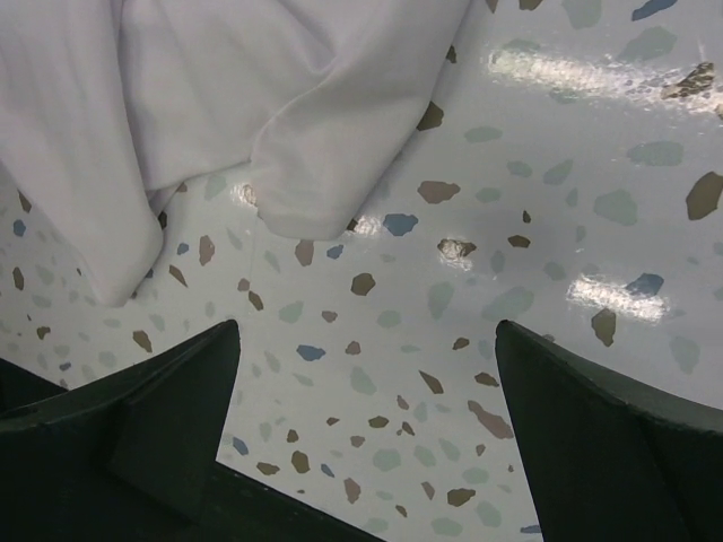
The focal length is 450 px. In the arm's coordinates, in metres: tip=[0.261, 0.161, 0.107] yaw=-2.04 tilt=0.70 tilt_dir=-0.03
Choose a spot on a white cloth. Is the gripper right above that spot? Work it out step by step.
White cloth: pixel (131, 98)
Where the gripper would land: (430, 268)
Gap right in the image ≈ -0.159 m
Gap up in the image ≈ 0.089 m
Image right, in the arm's axes = (cos(yaw), sin(yaw)) = (cos(-2.04), sin(-2.04)) = (-0.452, -0.892)
Image up, in the arm's axes = (-sin(yaw), cos(yaw)) = (0.892, -0.452)
Move = gap right * image right + gap up * image up = -0.159 * (-0.452, -0.892) + 0.089 * (0.892, -0.452) = (0.151, 0.102) m
New position = tip + move = (0.261, 0.161) + (0.151, 0.102) = (0.412, 0.263) m
Distance to move = sqrt(0.151^2 + 0.102^2) = 0.182 m
Lined up (within 0.02 m)? 0.182 >= 0.02, so no
